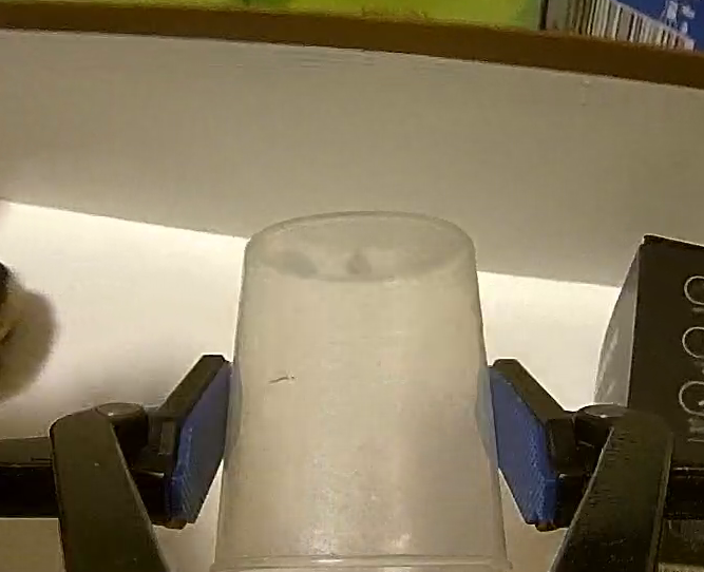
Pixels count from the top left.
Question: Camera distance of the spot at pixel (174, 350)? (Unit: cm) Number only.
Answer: 28.8

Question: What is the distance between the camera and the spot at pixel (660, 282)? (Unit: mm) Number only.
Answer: 199

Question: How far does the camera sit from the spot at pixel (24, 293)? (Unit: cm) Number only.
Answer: 30.7

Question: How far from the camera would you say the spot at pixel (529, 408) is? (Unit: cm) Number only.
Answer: 11.1

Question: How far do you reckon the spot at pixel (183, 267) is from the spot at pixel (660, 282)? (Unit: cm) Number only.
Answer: 18.4

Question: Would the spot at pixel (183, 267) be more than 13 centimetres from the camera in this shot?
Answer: Yes.

